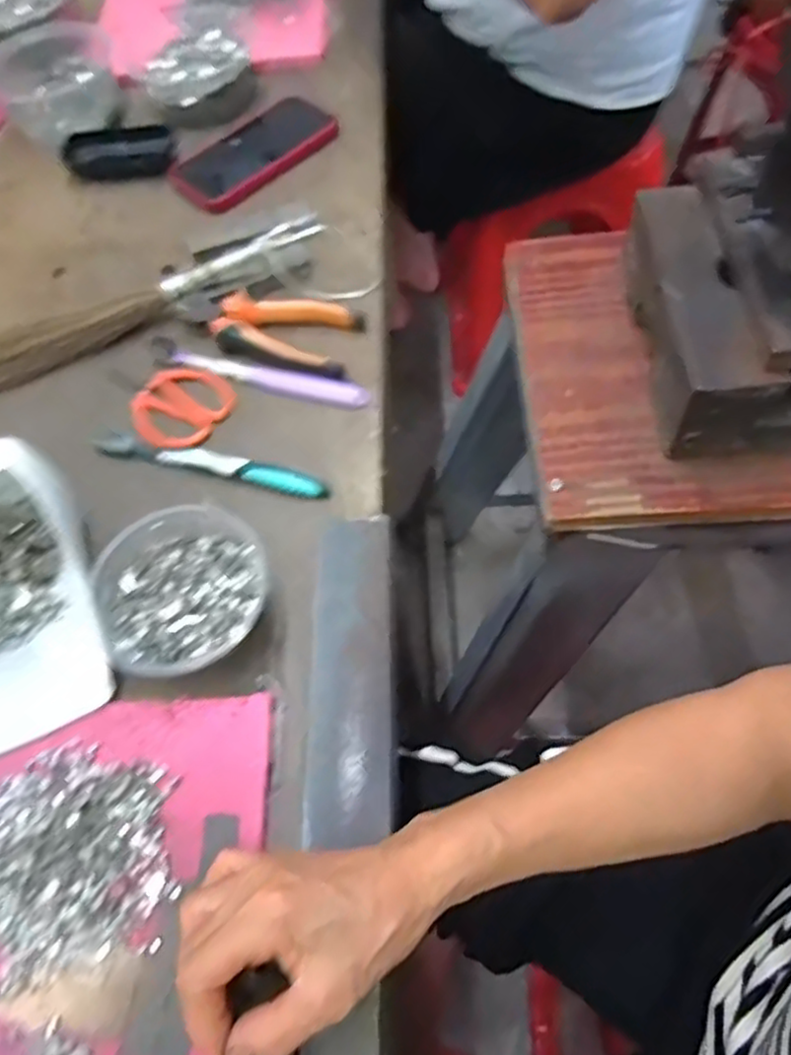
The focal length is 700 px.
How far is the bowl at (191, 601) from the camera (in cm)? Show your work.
Edges: (92, 587), (270, 587)
True span across the view ≈ 11.1 cm
Span in pixels = 270 - 92 = 178 px
Depth = focal length * true span / span in pixels = 700 * 11.1 / 178 = 43.7 cm
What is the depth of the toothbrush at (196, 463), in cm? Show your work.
Edges: (98, 440), (330, 491)
True span across the view ≈ 17.2 cm
Span in pixels = sqrt((330 - 98)^2 + (491 - 440)^2) = 238 px
Depth = focal length * true span / span in pixels = 700 * 17.2 / 238 = 50.6 cm
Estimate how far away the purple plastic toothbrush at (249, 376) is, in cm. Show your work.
Edges: (154, 350), (370, 401)
True span across the view ≈ 17.4 cm
Span in pixels = sqrt((370 - 154)^2 + (401 - 350)^2) = 222 px
Depth = focal length * true span / span in pixels = 700 * 17.4 / 222 = 54.9 cm
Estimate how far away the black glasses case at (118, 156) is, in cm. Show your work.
Edges: (62, 159), (176, 150)
True span across the view ≈ 11.3 cm
Span in pixels = sqrt((176 - 62)^2 + (159 - 150)^2) = 114 px
Depth = focal length * true span / span in pixels = 700 * 11.3 / 114 = 69.4 cm
